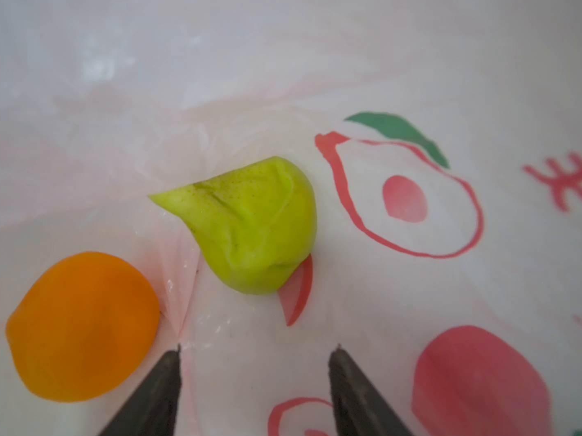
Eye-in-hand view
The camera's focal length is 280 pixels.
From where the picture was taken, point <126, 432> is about 6.4 centimeters away.
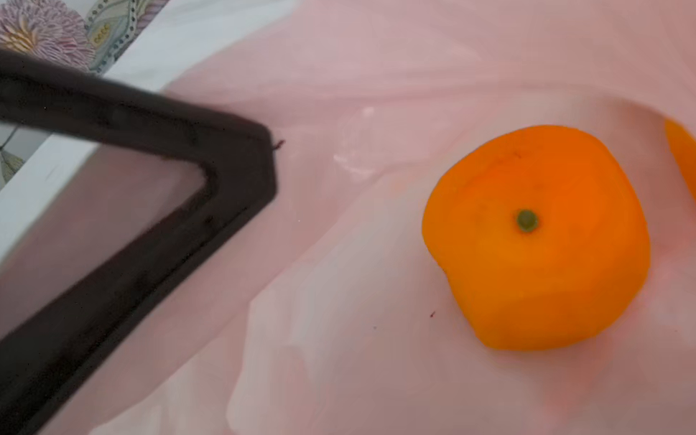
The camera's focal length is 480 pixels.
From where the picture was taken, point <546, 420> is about 16.3 centimeters away.
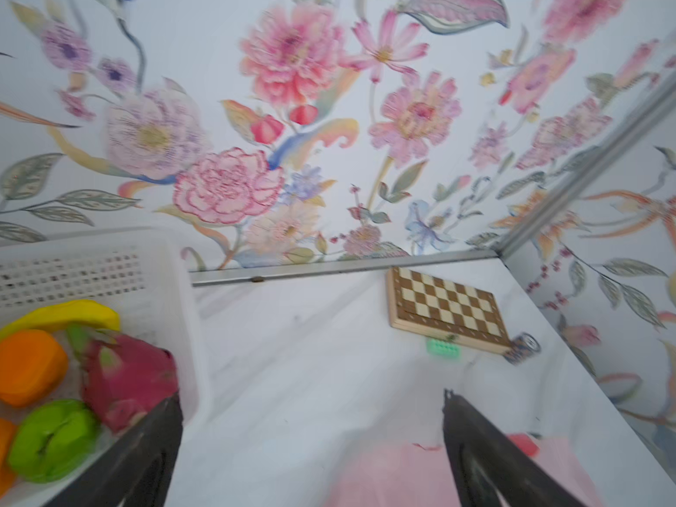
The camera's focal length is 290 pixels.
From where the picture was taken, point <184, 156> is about 36.1 centimeters away.
